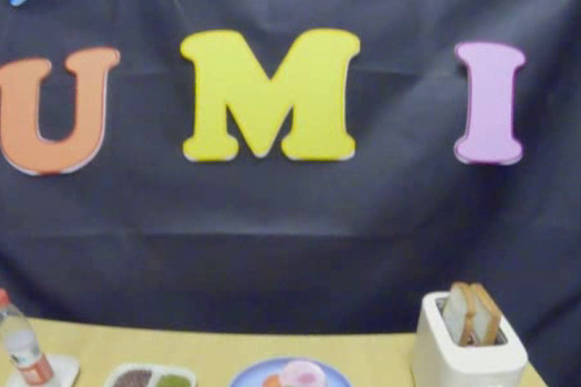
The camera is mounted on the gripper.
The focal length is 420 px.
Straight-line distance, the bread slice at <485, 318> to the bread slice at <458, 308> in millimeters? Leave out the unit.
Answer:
52
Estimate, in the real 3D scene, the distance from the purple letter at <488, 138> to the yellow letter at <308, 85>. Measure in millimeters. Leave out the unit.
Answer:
399
